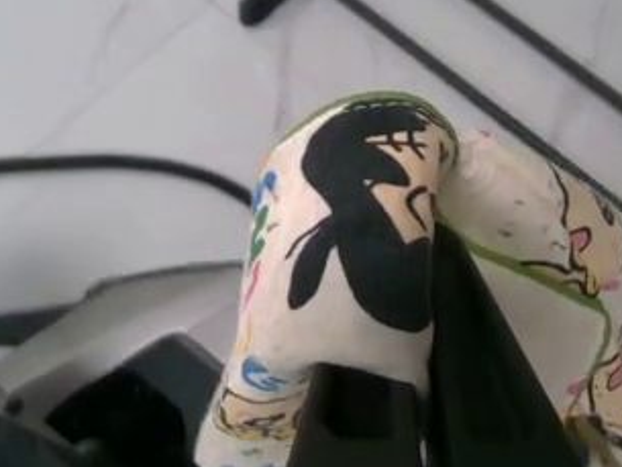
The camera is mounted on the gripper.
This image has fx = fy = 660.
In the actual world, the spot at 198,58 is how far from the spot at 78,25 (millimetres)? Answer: 209
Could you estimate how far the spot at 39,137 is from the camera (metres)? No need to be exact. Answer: 1.02
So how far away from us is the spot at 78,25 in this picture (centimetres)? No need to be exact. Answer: 108
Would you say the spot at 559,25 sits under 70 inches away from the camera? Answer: Yes.
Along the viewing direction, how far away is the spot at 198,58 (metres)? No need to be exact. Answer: 1.05
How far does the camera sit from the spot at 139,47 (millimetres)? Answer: 1062
